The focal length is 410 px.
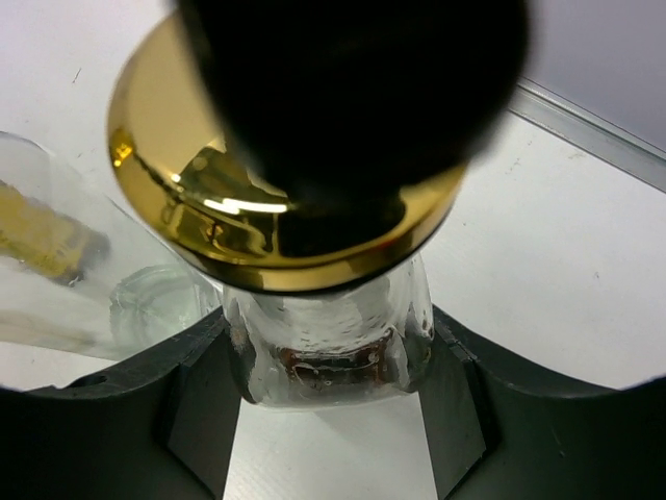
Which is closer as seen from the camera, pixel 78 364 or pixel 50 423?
pixel 50 423

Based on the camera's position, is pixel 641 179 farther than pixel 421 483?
Yes

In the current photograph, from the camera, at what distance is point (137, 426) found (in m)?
0.061

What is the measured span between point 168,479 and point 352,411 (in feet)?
0.677

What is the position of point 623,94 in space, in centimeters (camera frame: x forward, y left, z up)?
(30.7, -22.3, 11.7)

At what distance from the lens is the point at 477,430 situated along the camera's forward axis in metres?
0.072

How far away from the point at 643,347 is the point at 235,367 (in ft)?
0.929

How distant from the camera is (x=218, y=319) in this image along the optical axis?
0.392 ft

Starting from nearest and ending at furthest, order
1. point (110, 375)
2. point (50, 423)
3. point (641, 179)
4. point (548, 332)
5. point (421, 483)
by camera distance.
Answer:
point (50, 423) → point (110, 375) → point (421, 483) → point (548, 332) → point (641, 179)

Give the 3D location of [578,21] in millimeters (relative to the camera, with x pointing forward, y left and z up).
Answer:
(289, -177, 162)

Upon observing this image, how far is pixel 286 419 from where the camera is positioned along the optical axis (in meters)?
0.264

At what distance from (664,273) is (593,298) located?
56 mm

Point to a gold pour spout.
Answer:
(302,255)

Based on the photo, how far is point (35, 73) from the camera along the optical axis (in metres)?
0.381

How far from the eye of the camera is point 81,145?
0.349 meters

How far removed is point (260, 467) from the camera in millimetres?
256

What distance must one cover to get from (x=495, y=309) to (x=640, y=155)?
178 millimetres

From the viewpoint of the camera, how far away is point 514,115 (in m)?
0.338
